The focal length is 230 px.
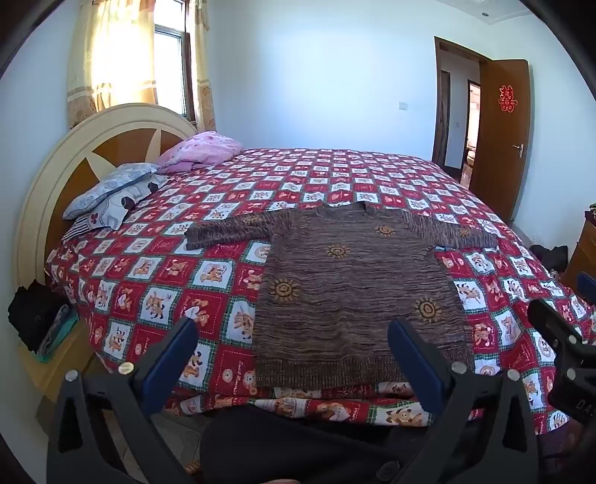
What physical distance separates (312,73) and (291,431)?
269.1 centimetres

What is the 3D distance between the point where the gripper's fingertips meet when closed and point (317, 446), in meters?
0.202

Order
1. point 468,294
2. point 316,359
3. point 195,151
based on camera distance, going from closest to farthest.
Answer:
point 316,359 < point 468,294 < point 195,151

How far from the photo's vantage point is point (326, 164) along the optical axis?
1.142m

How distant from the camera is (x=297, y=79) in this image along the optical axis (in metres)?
1.910

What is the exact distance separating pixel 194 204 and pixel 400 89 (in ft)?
8.010

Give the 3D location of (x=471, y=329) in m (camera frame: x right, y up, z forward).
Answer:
(0.328, -0.138, 0.303)

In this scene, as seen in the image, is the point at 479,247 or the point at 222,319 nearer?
the point at 222,319

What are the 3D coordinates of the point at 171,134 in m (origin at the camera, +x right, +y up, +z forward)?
(-0.900, 0.889, 1.365)

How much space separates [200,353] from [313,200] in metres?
0.587

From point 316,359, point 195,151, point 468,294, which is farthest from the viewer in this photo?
point 195,151

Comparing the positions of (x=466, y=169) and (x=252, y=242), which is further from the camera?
(x=466, y=169)

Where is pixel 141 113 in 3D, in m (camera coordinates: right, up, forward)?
(-0.963, 0.901, 1.021)

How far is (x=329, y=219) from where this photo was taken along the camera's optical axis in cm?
61.1

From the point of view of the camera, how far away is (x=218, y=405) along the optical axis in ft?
0.905

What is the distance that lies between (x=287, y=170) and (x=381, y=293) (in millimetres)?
837

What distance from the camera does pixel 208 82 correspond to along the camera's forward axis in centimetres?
154.8

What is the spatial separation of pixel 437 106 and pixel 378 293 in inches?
105.85

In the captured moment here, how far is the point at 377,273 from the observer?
1.392 feet

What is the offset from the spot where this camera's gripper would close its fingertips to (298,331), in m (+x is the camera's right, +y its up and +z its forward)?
(0.012, -0.089, 0.217)

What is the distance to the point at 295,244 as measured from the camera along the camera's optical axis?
522 mm

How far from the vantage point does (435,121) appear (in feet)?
6.206

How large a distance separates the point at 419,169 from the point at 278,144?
1.712 m

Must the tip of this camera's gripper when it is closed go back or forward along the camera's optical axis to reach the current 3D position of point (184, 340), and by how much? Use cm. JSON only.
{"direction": "back", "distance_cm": 4.3}

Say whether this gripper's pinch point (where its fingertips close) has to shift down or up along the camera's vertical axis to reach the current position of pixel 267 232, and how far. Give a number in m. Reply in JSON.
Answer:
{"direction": "up", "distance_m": 0.085}

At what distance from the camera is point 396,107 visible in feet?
6.281
